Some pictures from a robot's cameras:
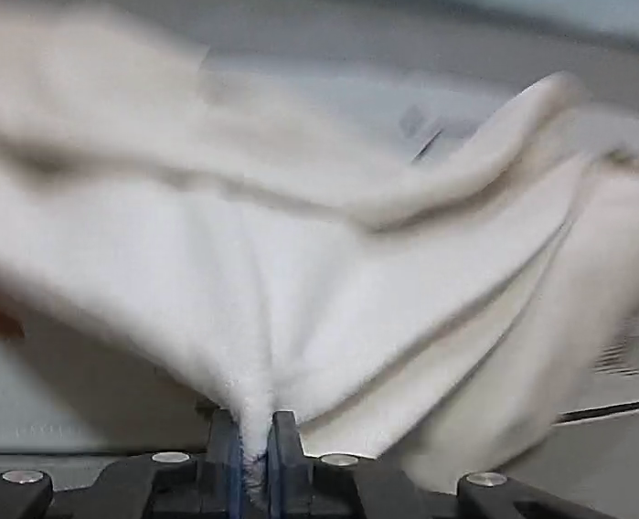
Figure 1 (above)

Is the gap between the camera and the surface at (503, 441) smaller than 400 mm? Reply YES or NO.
YES
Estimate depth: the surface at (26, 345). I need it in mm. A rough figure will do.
298 mm
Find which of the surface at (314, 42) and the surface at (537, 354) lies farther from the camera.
The surface at (314, 42)
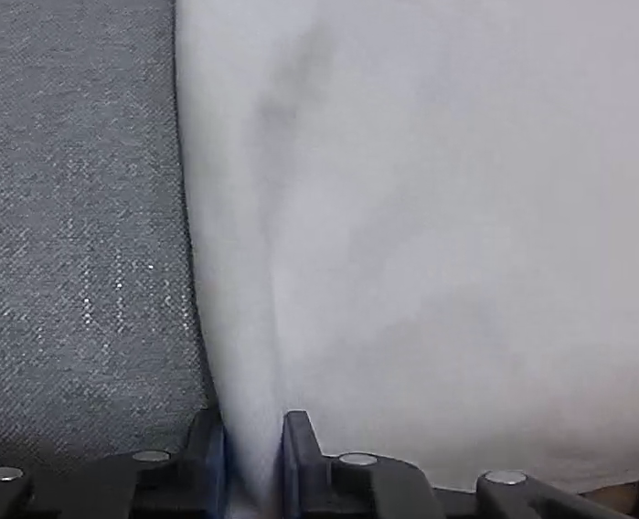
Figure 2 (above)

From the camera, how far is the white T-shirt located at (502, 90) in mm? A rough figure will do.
223 mm
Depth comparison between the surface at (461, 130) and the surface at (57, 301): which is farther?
The surface at (461, 130)
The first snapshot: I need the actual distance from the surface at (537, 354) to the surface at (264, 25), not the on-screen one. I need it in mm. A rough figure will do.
402 mm
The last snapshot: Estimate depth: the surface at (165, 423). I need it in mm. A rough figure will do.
163 mm
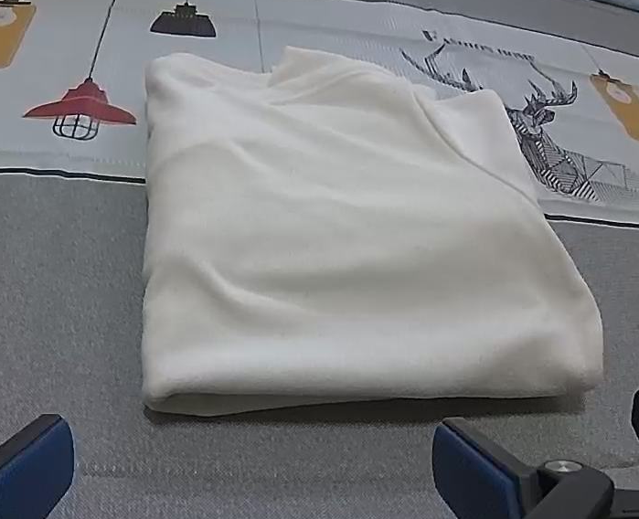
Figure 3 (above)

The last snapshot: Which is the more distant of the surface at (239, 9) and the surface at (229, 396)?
The surface at (239, 9)
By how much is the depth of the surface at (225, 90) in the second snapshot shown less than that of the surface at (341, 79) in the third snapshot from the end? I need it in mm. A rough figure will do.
354 mm
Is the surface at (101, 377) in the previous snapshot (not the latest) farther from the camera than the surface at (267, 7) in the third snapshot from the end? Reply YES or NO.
NO
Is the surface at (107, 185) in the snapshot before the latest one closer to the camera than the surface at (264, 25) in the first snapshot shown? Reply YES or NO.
YES
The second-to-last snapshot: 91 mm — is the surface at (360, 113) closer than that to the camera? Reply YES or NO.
NO
